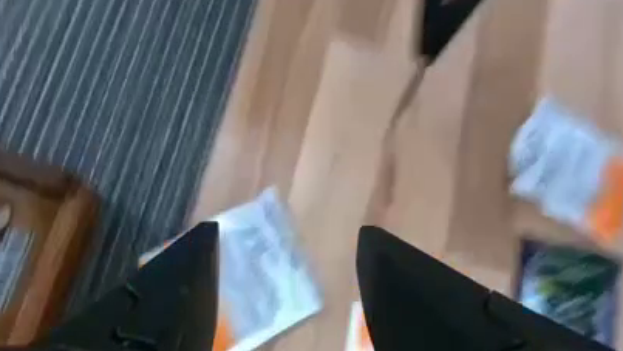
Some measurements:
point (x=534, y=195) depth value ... 29.9 centimeters.
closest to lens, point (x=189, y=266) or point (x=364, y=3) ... Point (x=189, y=266).
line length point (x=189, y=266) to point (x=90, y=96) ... 19.5 centimeters.
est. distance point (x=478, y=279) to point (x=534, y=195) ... 5.8 centimeters.
